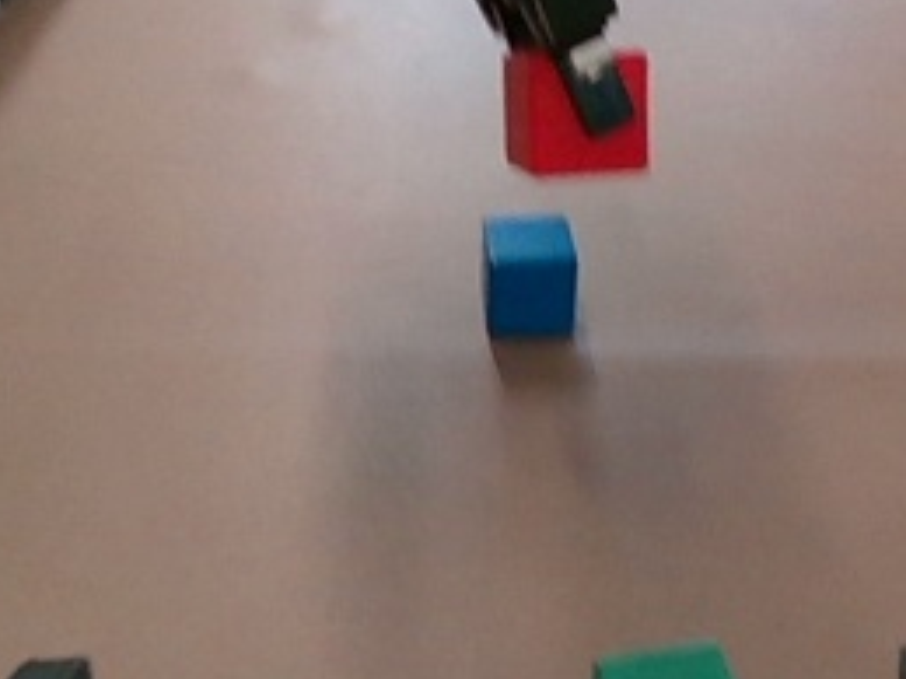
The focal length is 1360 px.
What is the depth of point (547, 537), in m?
0.639
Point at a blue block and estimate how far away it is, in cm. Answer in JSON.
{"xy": [526, 246], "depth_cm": 76.5}
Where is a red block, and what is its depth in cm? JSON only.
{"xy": [550, 141], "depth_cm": 61.8}
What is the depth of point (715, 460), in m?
0.696
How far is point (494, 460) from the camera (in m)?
0.685
